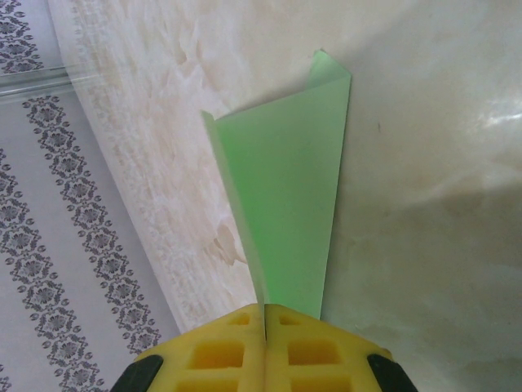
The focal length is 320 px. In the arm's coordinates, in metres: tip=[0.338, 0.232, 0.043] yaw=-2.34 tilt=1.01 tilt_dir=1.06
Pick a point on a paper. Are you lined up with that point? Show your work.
Paper: at (286, 196)
Where the gripper would land, going straight down: (344, 271)
Error right in the image: about -0.023 m
Error up in the image: about 0.021 m
Image right, in the arm's axes = (cos(yaw), sin(yaw)) = (cos(-2.34), sin(-2.34)) = (-0.696, -0.718)
Image up, in the arm's axes = (-sin(yaw), cos(yaw)) = (0.718, -0.696)
Move = error right * image right + error up * image up = -0.023 * (-0.696, -0.718) + 0.021 * (0.718, -0.696) = (0.031, 0.002) m
Goal = tip + move = (0.338, 0.232) + (0.031, 0.002) = (0.369, 0.234) m
Distance to move = sqrt(0.031^2 + 0.002^2) = 0.031 m
Lined up (within 0.02 m)? 0.031 >= 0.02, so no
